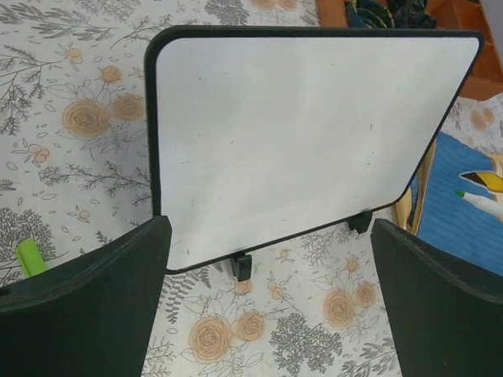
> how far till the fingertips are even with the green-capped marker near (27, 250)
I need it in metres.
0.057 metres
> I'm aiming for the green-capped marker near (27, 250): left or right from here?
left
